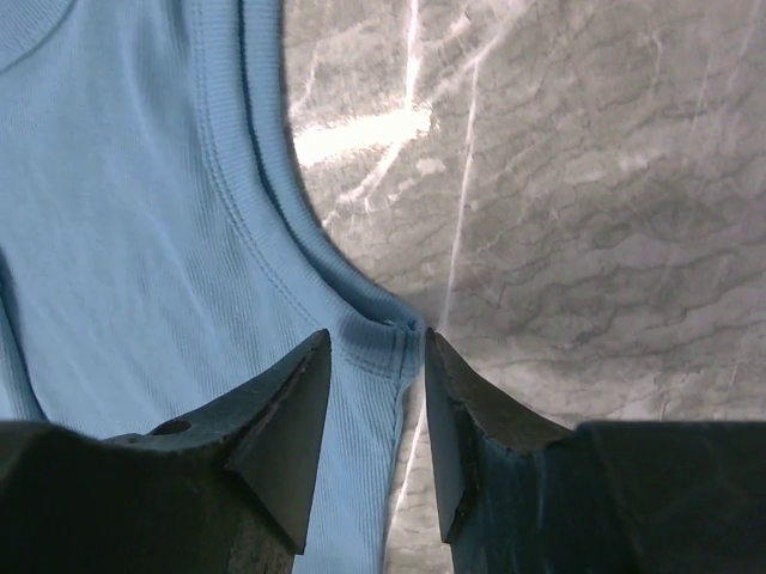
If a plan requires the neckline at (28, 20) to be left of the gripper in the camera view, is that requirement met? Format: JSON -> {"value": "yes"}
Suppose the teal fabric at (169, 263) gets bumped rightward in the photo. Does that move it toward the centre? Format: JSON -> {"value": "yes"}
